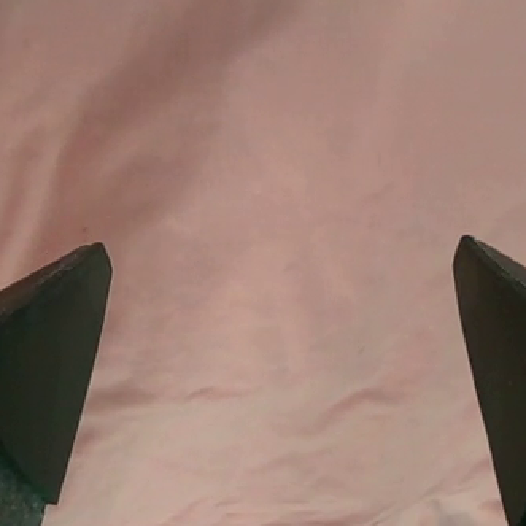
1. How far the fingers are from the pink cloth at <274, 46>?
12.0 centimetres
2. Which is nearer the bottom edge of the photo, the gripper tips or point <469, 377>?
point <469, 377>
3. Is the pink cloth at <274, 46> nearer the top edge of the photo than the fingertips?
yes
